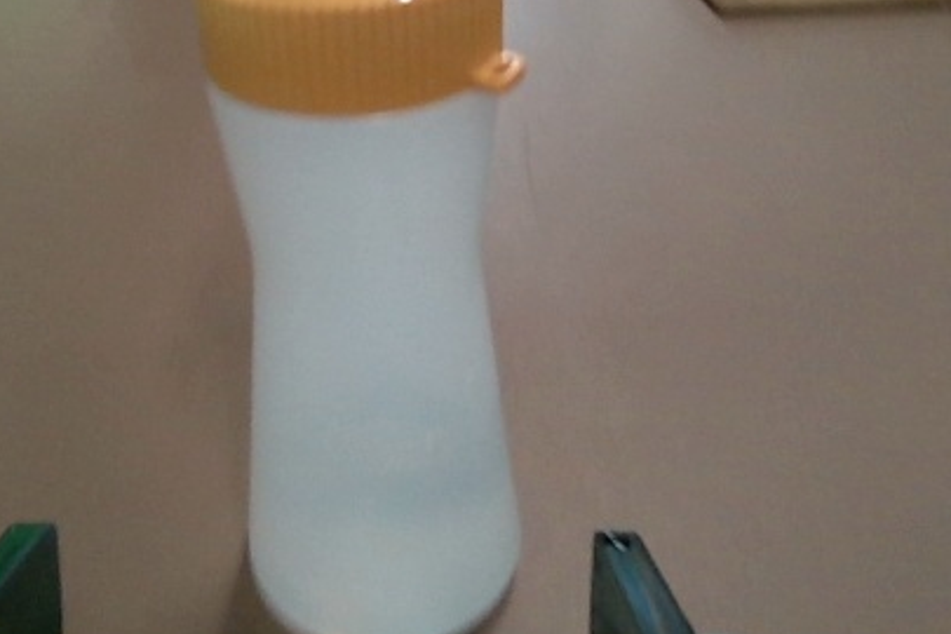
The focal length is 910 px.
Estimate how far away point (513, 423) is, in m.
0.27
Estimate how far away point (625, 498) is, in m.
0.25
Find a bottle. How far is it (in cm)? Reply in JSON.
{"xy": [367, 287], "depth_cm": 16.5}
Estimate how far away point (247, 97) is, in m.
0.15
